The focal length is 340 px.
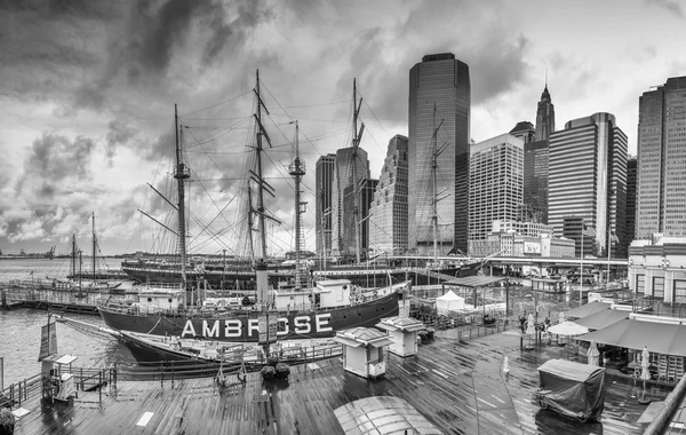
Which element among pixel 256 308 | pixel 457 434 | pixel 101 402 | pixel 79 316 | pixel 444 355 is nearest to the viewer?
pixel 457 434

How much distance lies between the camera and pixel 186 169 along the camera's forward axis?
41.2 meters

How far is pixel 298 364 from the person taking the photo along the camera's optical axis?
18797mm

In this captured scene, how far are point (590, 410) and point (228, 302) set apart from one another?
111ft

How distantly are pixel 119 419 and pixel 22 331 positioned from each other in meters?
46.2

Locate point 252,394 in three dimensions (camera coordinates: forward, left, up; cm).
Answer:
(1470, 388, -754)

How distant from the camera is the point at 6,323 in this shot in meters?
49.2

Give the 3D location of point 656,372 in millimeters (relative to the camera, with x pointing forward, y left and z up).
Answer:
(16016, -14606, -7210)

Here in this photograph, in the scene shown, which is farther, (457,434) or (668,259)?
(668,259)

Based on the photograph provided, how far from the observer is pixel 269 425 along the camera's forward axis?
12117 millimetres

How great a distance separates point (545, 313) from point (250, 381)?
116 feet

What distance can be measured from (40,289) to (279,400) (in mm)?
82382

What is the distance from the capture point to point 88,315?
184 feet

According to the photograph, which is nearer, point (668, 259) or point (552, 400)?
point (552, 400)

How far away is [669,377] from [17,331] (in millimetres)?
63885

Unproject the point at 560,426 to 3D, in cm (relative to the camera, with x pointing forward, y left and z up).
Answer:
(1197, -758, -726)

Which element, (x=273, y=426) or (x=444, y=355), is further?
(x=444, y=355)

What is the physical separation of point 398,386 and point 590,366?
7395 millimetres

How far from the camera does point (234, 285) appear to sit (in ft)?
246

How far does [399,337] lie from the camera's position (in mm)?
19297

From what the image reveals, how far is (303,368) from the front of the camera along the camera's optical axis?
17.7 m

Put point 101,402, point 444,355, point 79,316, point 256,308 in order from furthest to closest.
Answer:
1. point 79,316
2. point 256,308
3. point 444,355
4. point 101,402

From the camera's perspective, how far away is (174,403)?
13891 mm
